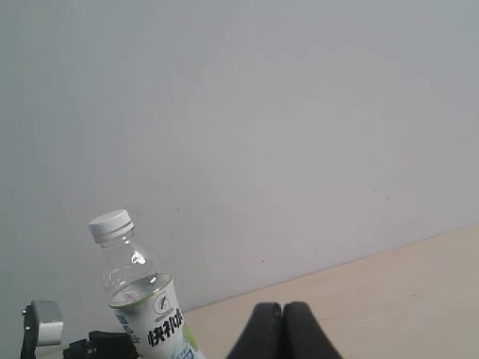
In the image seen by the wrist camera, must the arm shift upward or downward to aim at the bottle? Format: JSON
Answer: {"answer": "down"}
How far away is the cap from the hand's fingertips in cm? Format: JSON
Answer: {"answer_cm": 36.6}
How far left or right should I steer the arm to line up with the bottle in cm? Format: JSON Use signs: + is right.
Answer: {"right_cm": -12.1}
